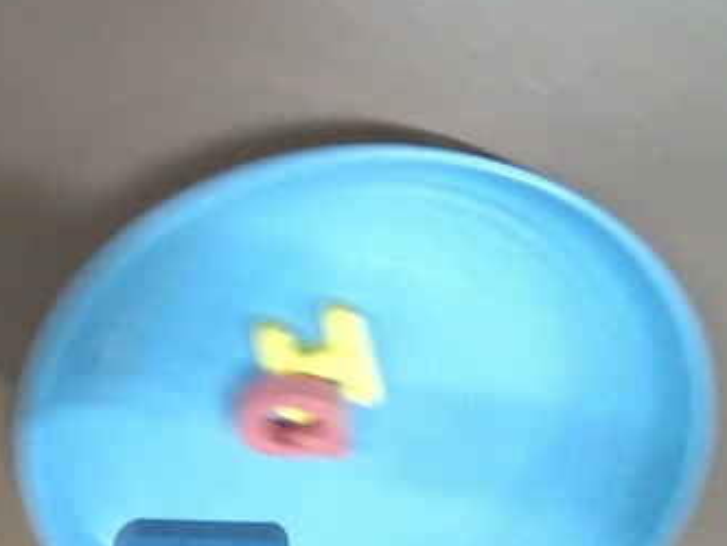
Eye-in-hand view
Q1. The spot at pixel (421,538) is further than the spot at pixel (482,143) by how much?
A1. 0.050 m farther.

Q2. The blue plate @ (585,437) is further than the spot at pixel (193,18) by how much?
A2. 0.066 m farther.

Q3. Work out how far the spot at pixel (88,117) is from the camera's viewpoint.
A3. About 0.216 m.

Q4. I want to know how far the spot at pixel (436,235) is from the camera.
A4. Around 0.241 m.

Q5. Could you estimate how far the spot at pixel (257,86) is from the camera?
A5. It's roughly 0.219 m from the lens.

